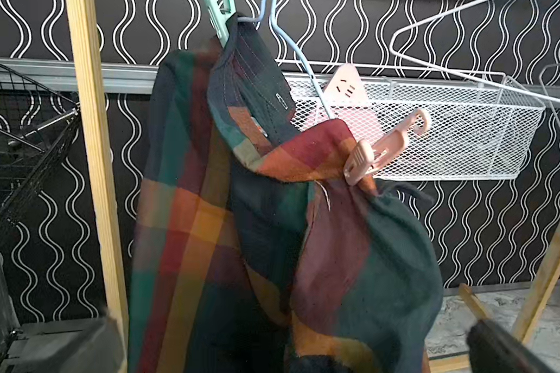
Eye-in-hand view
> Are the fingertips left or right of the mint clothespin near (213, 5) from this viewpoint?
right
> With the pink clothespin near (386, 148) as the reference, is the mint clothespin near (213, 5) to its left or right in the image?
left
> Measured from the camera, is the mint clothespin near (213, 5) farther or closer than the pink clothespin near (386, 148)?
farther
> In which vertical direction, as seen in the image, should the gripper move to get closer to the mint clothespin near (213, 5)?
up
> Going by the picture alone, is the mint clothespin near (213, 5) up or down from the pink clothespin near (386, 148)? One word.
up
